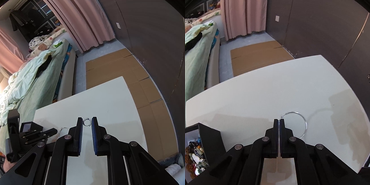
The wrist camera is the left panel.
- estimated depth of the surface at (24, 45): 148 centimetres
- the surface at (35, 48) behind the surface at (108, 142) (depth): 135 centimetres
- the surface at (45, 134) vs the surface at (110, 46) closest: the surface at (45, 134)
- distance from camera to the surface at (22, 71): 96 centimetres
